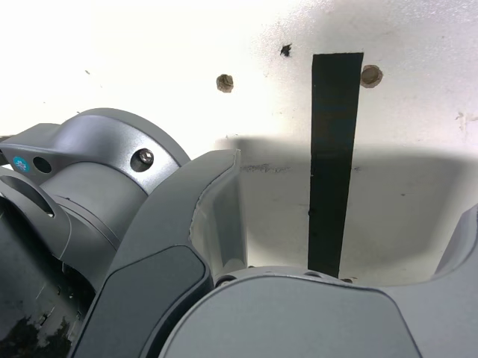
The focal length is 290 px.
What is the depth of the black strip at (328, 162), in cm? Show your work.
True span ≈ 2.0 cm
Edge pixels: (311, 161), (351, 165)
Apparent span = √((351 − 311)² + (165 − 161)²) = 40 px
Depth = focal length × true span ÷ apparent span = 290 × 2.0 ÷ 40 = 14.5 cm
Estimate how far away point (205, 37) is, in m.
0.130
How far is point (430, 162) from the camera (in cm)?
13.5
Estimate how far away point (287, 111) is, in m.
0.139
